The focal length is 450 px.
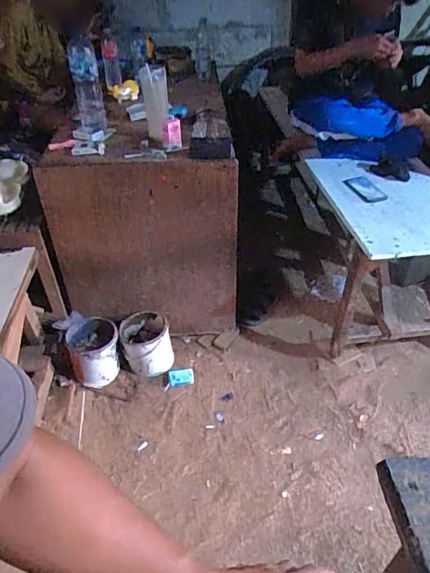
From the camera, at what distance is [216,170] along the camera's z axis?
1.388m

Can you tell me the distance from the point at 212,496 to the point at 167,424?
0.304 meters

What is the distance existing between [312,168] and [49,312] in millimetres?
1100

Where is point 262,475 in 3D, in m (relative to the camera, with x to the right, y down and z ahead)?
(0.155, 0.612, 1.466)

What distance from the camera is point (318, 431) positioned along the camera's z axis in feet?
5.112

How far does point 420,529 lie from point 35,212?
1.349 metres

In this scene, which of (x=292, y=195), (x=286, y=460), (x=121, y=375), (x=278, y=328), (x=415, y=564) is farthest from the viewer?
(x=292, y=195)

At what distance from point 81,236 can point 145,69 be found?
58.6 centimetres

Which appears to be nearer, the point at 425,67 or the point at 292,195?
the point at 425,67

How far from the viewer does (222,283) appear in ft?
5.618

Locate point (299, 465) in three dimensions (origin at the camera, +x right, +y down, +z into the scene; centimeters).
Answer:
(27.8, 58.5, 148.4)

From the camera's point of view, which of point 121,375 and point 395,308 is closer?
point 121,375

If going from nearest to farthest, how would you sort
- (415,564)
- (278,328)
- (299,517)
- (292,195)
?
(415,564) < (299,517) < (278,328) < (292,195)

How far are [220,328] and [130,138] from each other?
32.63 inches

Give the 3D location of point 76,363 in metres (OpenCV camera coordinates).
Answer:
(-0.496, 0.277, 1.637)

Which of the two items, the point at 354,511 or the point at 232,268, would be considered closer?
the point at 354,511

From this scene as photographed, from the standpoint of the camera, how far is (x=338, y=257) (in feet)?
6.748

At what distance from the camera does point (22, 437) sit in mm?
319

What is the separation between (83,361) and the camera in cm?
161.3

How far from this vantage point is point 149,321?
1.773 m

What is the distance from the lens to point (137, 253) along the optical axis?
160.9cm

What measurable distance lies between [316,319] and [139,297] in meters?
0.760

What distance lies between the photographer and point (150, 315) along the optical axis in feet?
5.787
